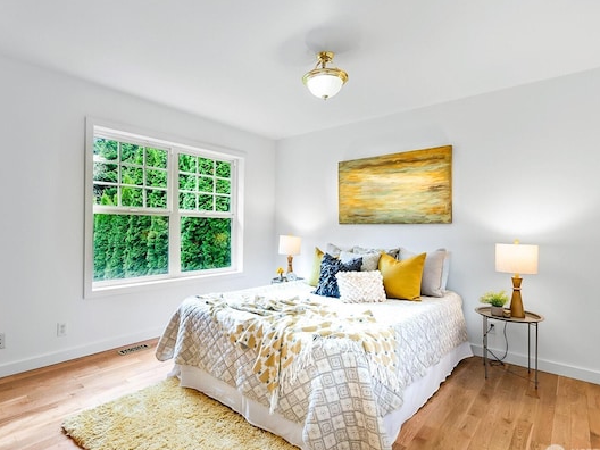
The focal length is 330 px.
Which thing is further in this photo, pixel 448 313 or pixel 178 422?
pixel 448 313

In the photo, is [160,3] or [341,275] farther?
[341,275]

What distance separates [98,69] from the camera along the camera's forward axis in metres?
2.71

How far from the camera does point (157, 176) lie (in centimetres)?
360

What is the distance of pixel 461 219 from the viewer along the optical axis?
10.9 feet

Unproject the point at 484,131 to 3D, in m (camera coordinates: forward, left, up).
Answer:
(3.21, -1.72, 0.88)

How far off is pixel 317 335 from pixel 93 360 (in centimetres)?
225

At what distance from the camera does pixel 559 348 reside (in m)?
2.87

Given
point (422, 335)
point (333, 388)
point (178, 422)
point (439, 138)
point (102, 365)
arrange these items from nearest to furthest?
point (333, 388) < point (178, 422) < point (422, 335) < point (102, 365) < point (439, 138)

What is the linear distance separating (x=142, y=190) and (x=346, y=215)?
231 cm

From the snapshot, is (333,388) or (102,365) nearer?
(333,388)

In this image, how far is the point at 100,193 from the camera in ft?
10.3

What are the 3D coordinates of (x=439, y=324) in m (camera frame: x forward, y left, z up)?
(2.60, -1.07, -0.77)

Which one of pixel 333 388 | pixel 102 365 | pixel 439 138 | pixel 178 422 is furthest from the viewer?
pixel 439 138

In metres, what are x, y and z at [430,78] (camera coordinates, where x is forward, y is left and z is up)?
(2.90, -1.10, 1.24)

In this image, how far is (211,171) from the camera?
418 cm

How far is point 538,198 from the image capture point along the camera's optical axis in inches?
117

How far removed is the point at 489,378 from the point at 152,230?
3.44 meters

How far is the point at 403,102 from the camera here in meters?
3.44

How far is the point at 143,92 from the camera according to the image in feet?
10.4

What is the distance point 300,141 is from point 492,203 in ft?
8.07

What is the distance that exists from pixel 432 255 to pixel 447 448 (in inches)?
65.7

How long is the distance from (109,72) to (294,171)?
248 centimetres
